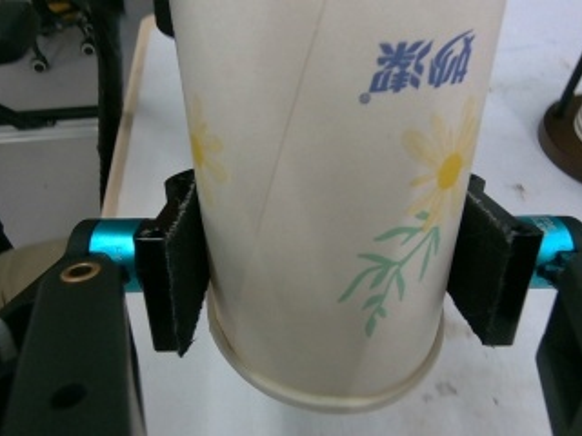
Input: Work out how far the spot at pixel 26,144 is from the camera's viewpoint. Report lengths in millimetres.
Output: Approximately 1341 mm.
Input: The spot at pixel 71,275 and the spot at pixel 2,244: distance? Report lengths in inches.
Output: Roughly 18.4 in in a straight line.
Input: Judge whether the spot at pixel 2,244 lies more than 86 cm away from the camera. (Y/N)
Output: N.
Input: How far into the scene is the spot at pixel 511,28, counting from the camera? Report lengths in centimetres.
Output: The depth is 39.7 cm.
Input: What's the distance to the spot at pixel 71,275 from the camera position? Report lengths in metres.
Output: About 0.070 m from the camera.
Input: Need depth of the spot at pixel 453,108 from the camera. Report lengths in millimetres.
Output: That's 65 mm.
